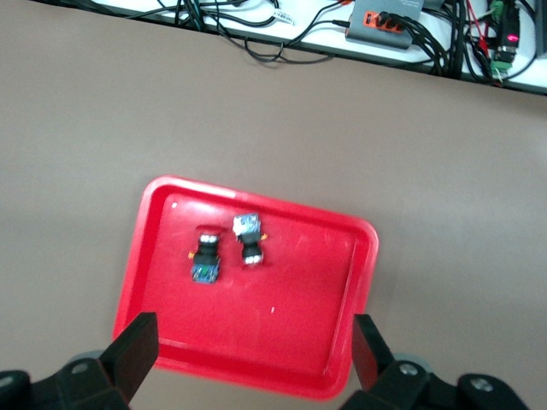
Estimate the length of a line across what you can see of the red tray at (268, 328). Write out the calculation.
Actual size ~ 26.0 cm
Edge pixels: (225, 380), (265, 198)
Apparent size = sqrt((265 - 225)**2 + (380 - 198)**2) = 186 px
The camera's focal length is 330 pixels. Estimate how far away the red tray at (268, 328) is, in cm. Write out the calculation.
Depth = focal length * actual size / apparent size = 330 * 26.0 / 186 = 46.1 cm
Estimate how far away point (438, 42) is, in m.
0.47
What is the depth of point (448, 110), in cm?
48.9
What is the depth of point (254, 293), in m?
0.48
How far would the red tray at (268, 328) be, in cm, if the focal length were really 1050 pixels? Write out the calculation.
Depth = focal length * actual size / apparent size = 1050 * 26.0 / 186 = 146.8 cm
